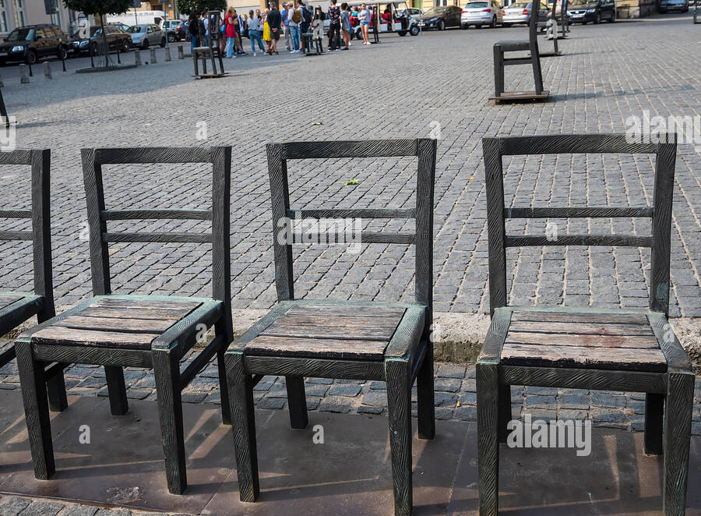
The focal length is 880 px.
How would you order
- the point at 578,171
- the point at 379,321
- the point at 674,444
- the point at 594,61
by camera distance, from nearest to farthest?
the point at 674,444
the point at 379,321
the point at 578,171
the point at 594,61

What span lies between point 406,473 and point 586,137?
4.37 ft

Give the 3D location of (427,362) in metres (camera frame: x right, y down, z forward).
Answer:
(0.29, 0.39, 3.33)

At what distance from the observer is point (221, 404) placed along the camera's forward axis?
3.69 meters

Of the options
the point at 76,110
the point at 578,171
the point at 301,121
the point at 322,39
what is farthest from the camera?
the point at 322,39

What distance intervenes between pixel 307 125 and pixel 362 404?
8.76 metres

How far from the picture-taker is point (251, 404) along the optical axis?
298 cm

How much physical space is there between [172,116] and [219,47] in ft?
29.3

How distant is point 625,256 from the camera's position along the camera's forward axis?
18.2 feet

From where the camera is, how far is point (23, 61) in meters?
35.9

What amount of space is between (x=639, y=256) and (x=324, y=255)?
6.64 feet

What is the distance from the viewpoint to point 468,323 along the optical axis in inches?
169

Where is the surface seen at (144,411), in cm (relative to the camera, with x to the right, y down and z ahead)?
(-91, 67, 383)

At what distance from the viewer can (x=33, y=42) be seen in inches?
1425

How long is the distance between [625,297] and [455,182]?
3.27 metres

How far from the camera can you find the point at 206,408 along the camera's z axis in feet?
12.6

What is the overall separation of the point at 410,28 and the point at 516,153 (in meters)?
41.0

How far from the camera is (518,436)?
11.3 ft

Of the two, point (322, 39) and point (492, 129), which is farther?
point (322, 39)

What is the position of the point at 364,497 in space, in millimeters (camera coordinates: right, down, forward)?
(50, 836, 3060)

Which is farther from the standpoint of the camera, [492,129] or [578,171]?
[492,129]

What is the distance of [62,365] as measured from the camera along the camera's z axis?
11.3 feet

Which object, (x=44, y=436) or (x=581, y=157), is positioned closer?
(x=44, y=436)
